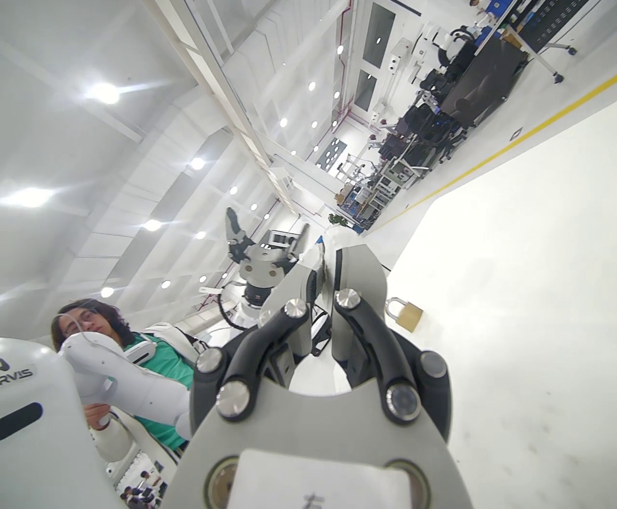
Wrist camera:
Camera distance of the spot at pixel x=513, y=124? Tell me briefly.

Somewhere near 2.261m.

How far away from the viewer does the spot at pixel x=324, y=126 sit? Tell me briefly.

It's roughly 6.561m from the lens.

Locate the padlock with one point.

x=404, y=314

